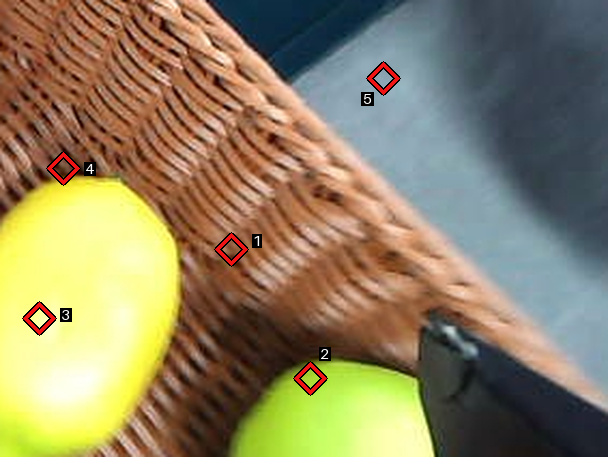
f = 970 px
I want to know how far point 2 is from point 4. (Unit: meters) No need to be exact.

0.11

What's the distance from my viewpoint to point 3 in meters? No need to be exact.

0.23

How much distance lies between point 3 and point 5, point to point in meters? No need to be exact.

0.17

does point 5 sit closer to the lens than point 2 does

No

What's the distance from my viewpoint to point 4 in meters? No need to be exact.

0.30

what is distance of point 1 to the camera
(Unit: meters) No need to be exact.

0.30

